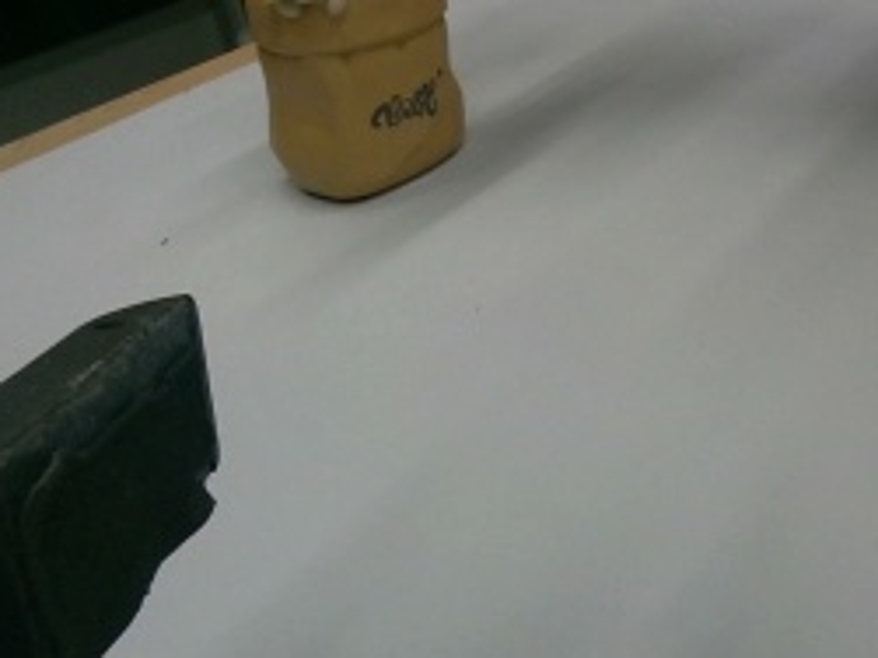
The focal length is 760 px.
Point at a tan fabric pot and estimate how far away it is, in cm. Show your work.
Pixel: (358, 75)
Opposite edges: (347, 9), (381, 192)
Span in pixels = sqrt((381 - 347)**2 + (192 - 9)**2) = 186 px
Physical span ~ 6.9 cm
Depth = focal length * physical span / span in pixels = 760 * 6.9 / 186 = 28.2 cm
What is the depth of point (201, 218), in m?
0.323
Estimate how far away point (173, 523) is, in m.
0.087
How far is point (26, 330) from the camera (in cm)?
27.3
